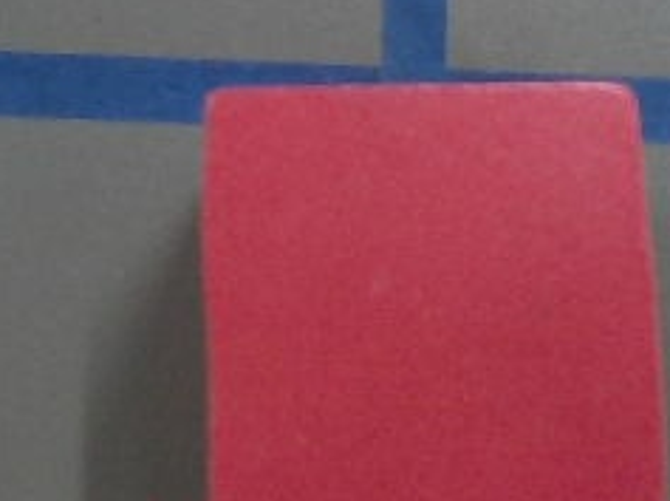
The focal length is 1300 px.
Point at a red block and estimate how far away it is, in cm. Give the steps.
Position in the image: (431, 250)
Edges: (208, 319), (655, 308)
Size in the image = √((655 - 208)² + (319 - 308)²) = 447 px
Real size ≈ 5.0 cm
Distance from the camera = focal length · real size / size in the image = 1300 · 5.0 / 447 = 14.5 cm
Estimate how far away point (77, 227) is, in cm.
19.7
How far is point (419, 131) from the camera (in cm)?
15.0
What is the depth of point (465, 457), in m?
0.144
